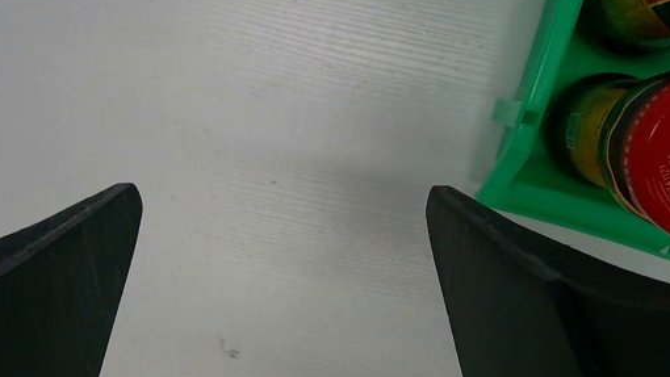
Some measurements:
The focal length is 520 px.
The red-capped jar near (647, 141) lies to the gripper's right.
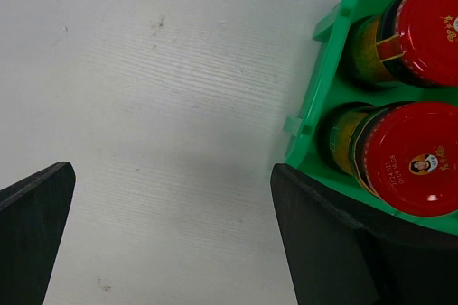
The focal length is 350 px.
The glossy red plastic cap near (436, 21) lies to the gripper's right.
